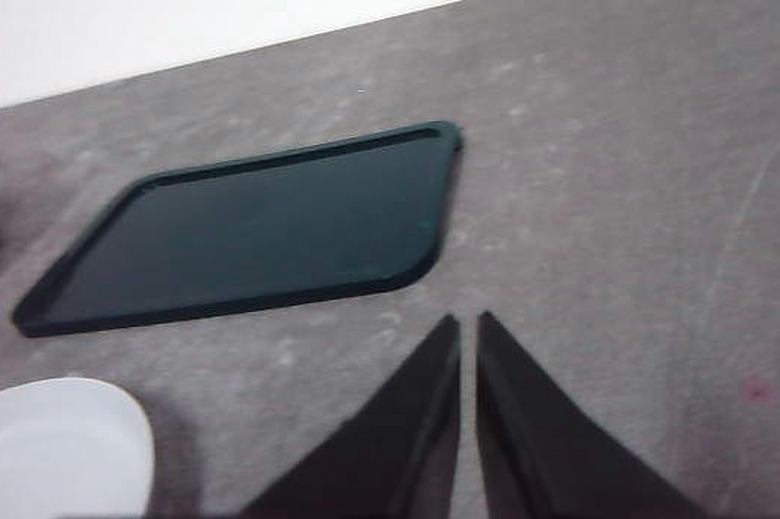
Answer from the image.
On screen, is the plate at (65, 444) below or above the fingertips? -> In the frame, the plate at (65, 444) is below the fingertips.
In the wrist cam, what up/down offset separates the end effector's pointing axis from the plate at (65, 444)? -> Nudge it 149 mm down.
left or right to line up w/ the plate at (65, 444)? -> Pretty sure it's left.
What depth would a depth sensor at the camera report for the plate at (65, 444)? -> It's roughly 300 mm from the lens.
